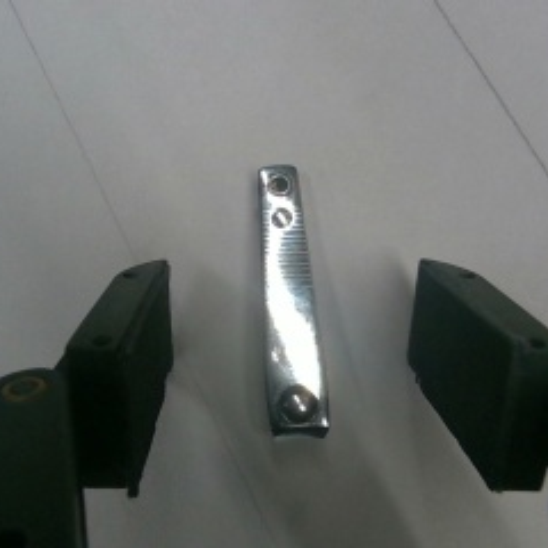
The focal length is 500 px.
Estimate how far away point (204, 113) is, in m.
0.12
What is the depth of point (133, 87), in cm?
11.9
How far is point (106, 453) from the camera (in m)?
0.07
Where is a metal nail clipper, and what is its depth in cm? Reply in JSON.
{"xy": [291, 302], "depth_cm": 10.2}
